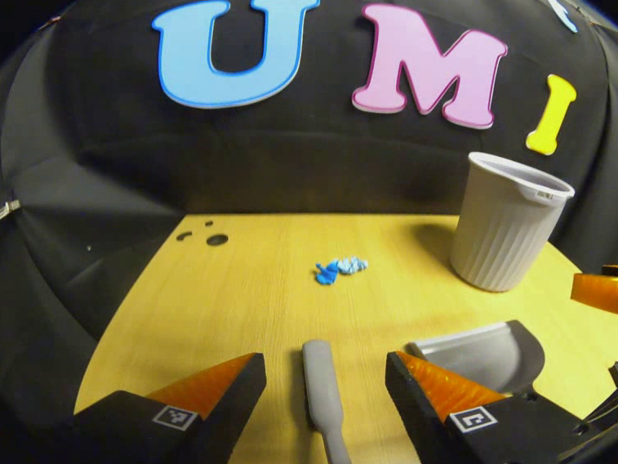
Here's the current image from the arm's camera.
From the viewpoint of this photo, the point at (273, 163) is 58.0 cm away.
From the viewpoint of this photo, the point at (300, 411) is 25.4 cm away.
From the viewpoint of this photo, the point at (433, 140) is 53.8 cm away.
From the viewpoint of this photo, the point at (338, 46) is 38.8 cm away.
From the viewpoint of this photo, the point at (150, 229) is 65.3 cm away.
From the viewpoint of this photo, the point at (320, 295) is 45.5 cm away.
